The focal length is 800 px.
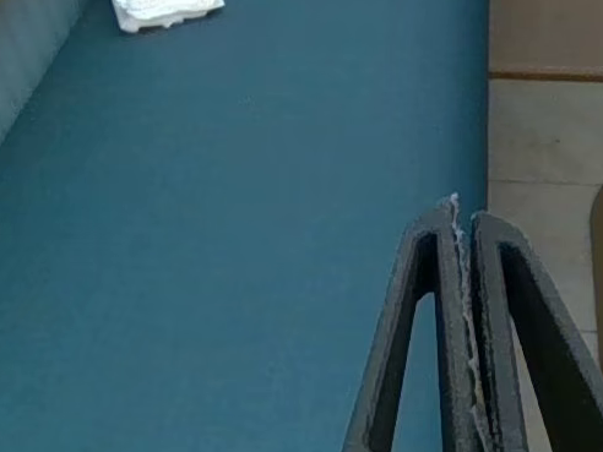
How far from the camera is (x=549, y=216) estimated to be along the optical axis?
1346mm

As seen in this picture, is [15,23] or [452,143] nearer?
[452,143]

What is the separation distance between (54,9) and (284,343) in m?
0.596

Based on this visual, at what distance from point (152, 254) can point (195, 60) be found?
1.046 ft

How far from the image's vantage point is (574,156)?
143.6cm

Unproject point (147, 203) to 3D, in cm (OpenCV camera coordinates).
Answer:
(-15.1, -2.3, 81.5)

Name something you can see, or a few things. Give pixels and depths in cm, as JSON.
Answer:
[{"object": "blue bench seat", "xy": [151, 300], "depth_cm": 72.5}]

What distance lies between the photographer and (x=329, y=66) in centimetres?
94.8

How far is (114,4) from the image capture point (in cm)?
105.2

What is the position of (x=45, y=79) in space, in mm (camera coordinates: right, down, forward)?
(-302, -176, 994)

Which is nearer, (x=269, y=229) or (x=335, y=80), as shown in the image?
(x=269, y=229)

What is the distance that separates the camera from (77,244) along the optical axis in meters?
0.787

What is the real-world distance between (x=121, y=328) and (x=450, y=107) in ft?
1.392

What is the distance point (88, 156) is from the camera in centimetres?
88.0

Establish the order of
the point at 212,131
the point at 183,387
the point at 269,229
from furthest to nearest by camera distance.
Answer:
the point at 212,131
the point at 269,229
the point at 183,387

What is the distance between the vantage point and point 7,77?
951 mm

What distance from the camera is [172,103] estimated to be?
0.932 meters

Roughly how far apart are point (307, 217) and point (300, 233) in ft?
0.068
